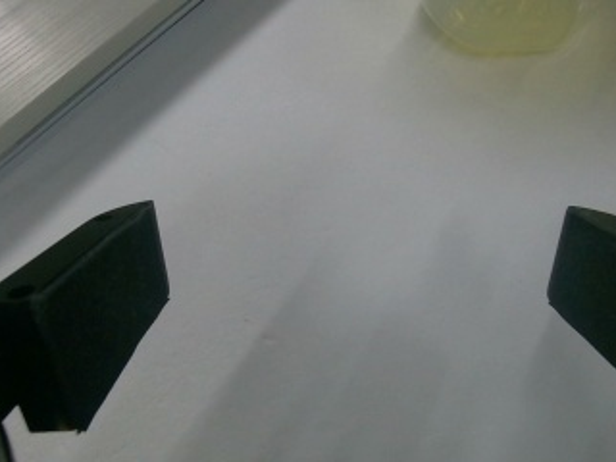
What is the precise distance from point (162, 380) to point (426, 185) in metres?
0.112

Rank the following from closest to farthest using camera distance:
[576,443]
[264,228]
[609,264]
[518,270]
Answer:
[609,264]
[576,443]
[518,270]
[264,228]

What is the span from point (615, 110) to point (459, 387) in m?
0.127

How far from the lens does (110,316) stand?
7.6 cm

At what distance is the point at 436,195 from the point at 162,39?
0.161m

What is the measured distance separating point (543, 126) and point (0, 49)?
0.811 ft

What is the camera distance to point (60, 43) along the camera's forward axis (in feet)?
0.656

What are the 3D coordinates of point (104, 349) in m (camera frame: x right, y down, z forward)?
(-0.036, 0.021, 0.075)

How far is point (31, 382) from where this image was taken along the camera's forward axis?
66 millimetres

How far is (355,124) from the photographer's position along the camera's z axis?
0.566 ft

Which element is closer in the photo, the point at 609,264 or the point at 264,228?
the point at 609,264

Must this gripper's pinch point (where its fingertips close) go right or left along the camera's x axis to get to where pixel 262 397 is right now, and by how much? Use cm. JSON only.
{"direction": "left", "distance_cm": 2.9}

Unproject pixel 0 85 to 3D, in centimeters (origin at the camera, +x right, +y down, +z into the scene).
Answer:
(-13.6, -6.5, 19.1)

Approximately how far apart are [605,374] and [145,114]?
200mm

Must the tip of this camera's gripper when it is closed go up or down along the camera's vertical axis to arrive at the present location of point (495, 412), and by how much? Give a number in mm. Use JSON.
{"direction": "down", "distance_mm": 49}

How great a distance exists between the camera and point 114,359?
0.253ft

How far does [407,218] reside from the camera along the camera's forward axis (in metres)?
0.148

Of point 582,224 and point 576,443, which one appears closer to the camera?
point 582,224

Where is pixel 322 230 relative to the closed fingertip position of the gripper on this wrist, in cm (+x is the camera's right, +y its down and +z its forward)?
(-1.0, -0.2, 4.0)

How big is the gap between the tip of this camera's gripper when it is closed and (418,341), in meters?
0.040

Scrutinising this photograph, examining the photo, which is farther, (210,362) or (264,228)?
(264,228)

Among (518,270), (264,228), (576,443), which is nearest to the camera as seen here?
(576,443)

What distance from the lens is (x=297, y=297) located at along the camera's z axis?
0.140 metres

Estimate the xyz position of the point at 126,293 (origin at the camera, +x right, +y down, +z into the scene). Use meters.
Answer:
(-0.034, 0.012, 0.081)

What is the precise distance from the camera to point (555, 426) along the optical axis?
0.363ft

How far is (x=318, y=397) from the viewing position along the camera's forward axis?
12.4 cm

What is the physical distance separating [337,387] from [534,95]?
0.458 feet
